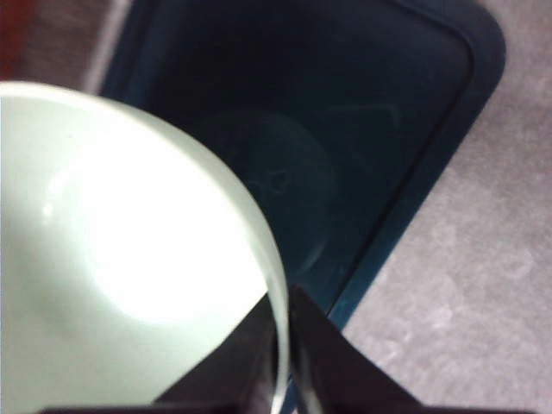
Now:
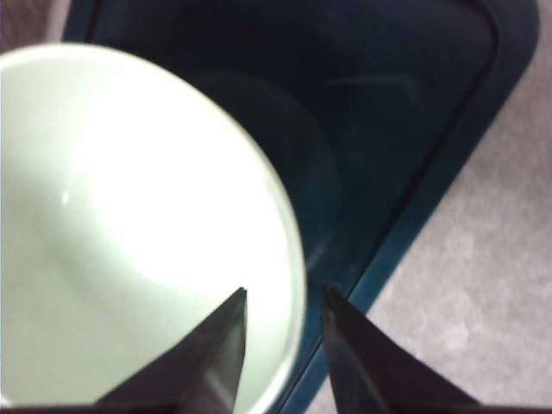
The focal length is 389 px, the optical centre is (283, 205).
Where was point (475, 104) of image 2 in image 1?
[455, 115]
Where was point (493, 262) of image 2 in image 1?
[472, 250]
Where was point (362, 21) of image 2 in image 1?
[363, 45]
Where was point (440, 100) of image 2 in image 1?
[426, 111]
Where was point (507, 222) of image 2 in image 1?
[483, 215]
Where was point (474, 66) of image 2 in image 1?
[455, 84]
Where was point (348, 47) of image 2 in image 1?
[350, 66]
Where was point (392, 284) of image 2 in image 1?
[386, 270]
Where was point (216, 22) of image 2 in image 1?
[240, 43]
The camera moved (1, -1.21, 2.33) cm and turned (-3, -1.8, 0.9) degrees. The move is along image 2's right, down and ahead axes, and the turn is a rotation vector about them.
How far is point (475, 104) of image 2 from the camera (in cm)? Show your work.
In image 1: (455, 115)
Lens distortion: small
With the camera's turn undone = (455, 115) rotated by (3, 1.8, -0.9) degrees = (471, 89)
Disparity in y = 89 - 104 = -15 px
Pixels from centre = 89 - 205 = -116 px
Depth = (focal length × move down - pixels from centre × move ahead) / disparity = (389 × (-1.21) - (-116) × 2.33) / (-15) = (-470.69 - (-270.28)) / (-15) = -200.41 / (-15) = 13.4 cm
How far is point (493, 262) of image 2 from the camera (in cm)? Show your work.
In image 1: (472, 250)
Lens distortion: small
With the camera's turn undone = (472, 250) rotated by (3, 1.8, -0.9) degrees = (487, 227)
Disparity in y = 227 - 262 = -35 px
Pixels from centre = 227 - 205 = 22 px
Depth = (focal length × move down - pixels from centre × move ahead) / disparity = (389 × (-1.21) - 22 × 2.33) / (-35) = (-470.69 - 51.26) / (-35) = -521.95 / (-35) = 14.9 cm
